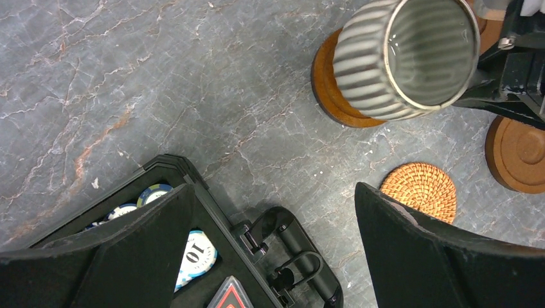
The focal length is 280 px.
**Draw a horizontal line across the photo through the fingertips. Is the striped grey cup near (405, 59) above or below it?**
Above.

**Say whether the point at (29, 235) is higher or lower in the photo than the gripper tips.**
Lower.

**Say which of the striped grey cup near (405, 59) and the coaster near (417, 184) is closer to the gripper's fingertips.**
The striped grey cup.

